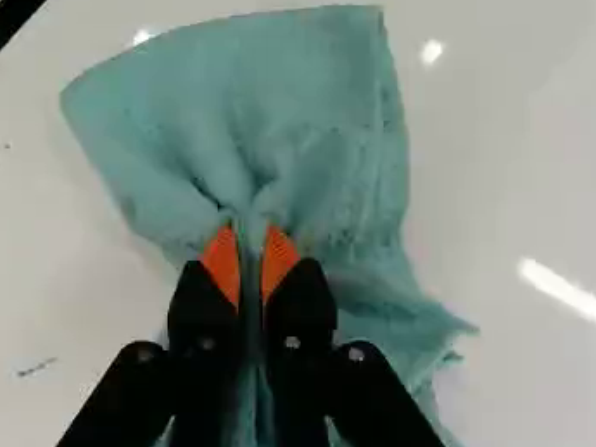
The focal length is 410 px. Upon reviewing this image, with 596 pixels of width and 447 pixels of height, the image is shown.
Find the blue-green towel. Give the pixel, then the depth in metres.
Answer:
[284,78], 0.193 metres

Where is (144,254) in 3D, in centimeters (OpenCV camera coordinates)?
(-7.8, 1.6, 20.5)

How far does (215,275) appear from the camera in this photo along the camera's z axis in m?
0.139

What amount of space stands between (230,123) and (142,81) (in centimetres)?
4.8

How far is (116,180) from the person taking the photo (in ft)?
0.609

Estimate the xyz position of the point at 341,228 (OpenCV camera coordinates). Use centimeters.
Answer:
(1.7, 0.1, 17.4)

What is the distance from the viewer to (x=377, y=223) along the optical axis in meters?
0.182

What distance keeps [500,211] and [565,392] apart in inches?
3.49

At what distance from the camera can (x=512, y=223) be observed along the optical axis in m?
0.233

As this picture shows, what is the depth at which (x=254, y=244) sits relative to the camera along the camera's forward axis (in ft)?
0.544

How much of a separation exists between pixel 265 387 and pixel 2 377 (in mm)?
136

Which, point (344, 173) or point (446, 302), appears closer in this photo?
point (344, 173)

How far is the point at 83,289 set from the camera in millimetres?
198

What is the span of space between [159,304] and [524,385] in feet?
0.580

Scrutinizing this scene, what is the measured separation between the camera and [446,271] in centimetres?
22.3

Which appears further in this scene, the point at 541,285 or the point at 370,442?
the point at 541,285

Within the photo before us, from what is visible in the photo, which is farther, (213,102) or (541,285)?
(541,285)

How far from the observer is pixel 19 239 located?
0.648ft
